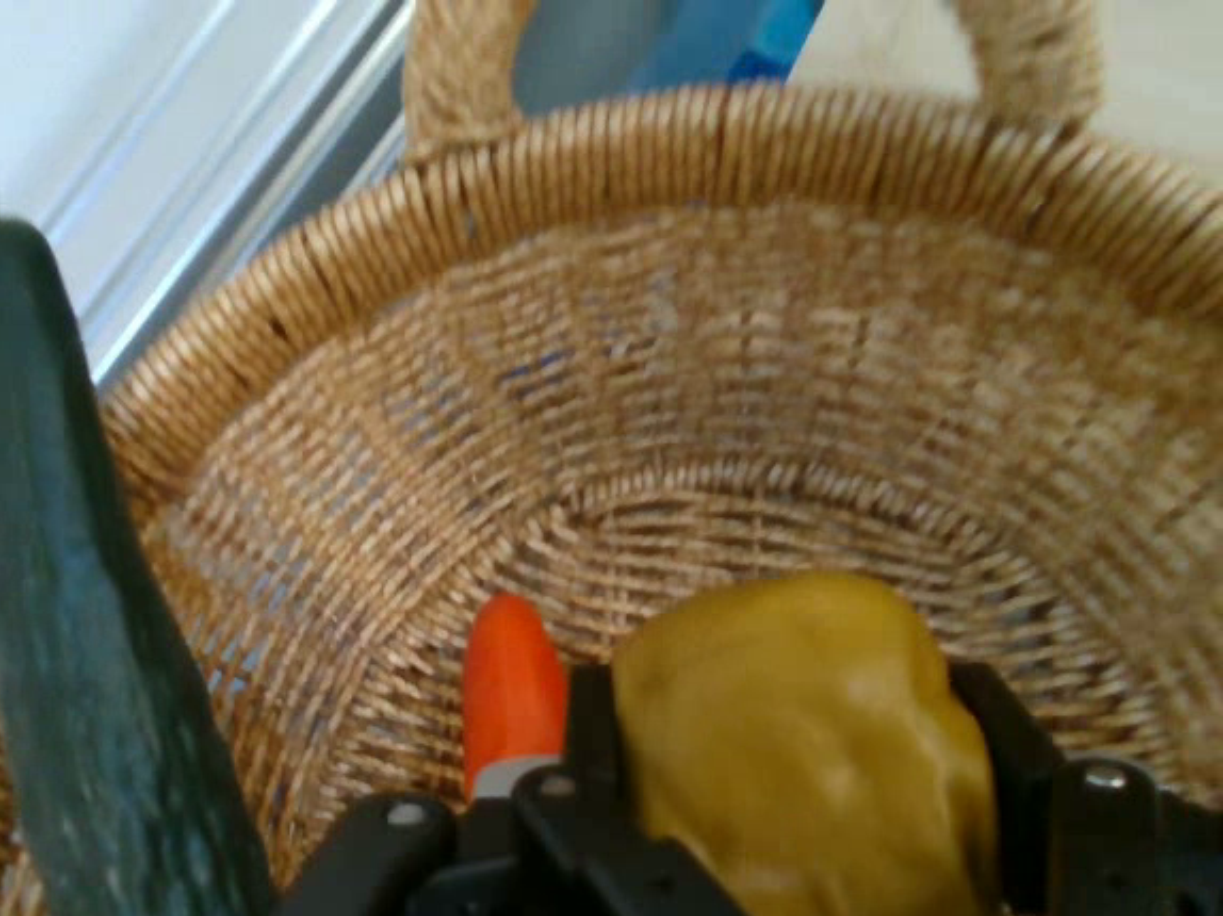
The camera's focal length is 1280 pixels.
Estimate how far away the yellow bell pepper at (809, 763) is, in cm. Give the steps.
Physical size ~ 4.1 cm
Edges: (630, 790), (982, 737)
Size in the image = sqrt((982 - 630)**2 + (790 - 737)**2) = 356 px
Distance from the camera = focal length * physical size / size in the image = 1280 * 4.1 / 356 = 14.7 cm
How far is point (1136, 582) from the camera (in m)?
0.24
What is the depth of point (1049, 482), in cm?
24.2
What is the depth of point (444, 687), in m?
0.27
